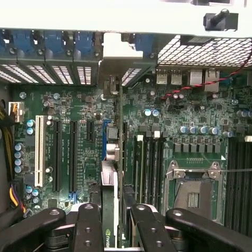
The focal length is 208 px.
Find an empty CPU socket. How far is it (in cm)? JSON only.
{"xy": [192, 195], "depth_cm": 26.7}
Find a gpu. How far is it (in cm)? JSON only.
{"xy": [109, 176], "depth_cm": 14.5}
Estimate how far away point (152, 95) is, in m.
0.251
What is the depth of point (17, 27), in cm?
10.8
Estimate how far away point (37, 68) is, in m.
0.173
